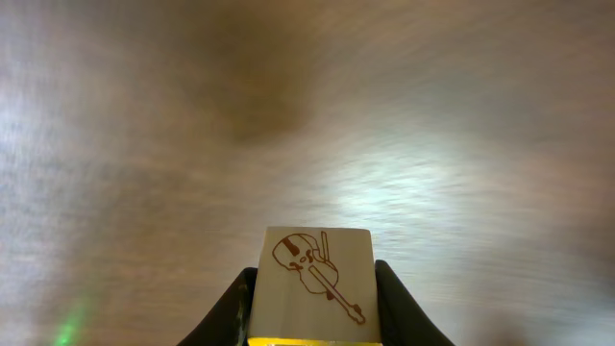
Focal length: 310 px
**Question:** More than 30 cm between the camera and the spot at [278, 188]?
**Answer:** No

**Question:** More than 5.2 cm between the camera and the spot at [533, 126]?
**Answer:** Yes

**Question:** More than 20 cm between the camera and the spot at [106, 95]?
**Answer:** No

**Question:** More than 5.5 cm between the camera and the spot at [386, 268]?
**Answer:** Yes

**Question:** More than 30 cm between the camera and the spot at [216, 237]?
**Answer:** No

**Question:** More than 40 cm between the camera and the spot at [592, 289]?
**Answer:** No

